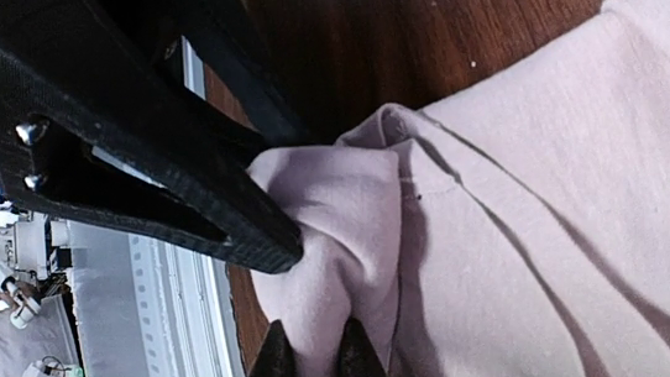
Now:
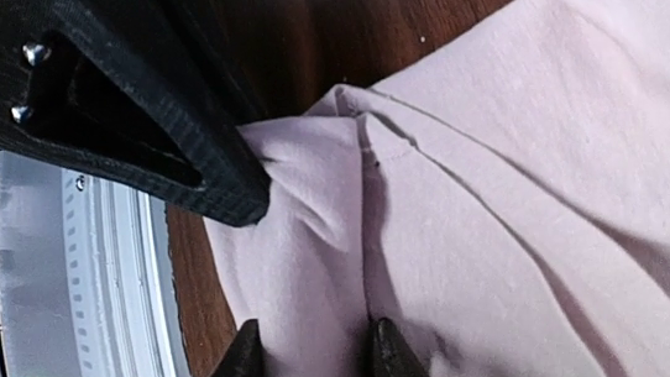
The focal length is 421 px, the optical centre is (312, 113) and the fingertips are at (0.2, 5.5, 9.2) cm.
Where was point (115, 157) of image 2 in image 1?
[136, 215]
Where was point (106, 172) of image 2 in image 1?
[131, 228]
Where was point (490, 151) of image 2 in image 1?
[543, 205]
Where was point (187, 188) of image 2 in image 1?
[213, 243]
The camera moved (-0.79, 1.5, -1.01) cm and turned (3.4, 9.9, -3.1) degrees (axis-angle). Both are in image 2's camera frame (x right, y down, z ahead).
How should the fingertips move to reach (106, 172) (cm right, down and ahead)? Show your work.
Same point in image 1: (131, 228)
Lens distortion: significant, but it mostly cancels in the depth
Without the rotation = (131, 228) rotated by (-3.4, -9.9, 3.1) degrees = (25, 255)
Disparity in y = 255 − 172 = 83 px
Pixels from centre = 255 − 113 = 142 px
Depth = (focal length × move down − pixels from centre × move ahead) / disparity = (421 × 1.5 − 142 × (-1.01)) / 83 = (631.5 − (-143.42)) / 83 = 774.92 / 83 = 9.3 cm
Right of the camera ≈ -5.0 cm
Down from the camera ≈ 1.4 cm
From the fingertips = (right, down, depth) − fingertips = (-5.0, 1.4, 9.3) − (0.2, 5.5, 9.2) = (-5.2, -4.1, 0.1) cm
Between the fingers? no
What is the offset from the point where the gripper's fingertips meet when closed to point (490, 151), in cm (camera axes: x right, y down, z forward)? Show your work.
Same point in image 1: (543, 205)
Lens distortion: too large to triangulate
Depth ≈ 8.5 cm
Right of the camera ≈ 3.8 cm
Down from the camera ≈ 0.8 cm
From the fingertips = (right, down, depth) − fingertips = (3.8, 0.8, 8.5) − (0.2, 5.5, 9.2) = (3.6, -4.7, -0.7) cm
Between the fingers? no
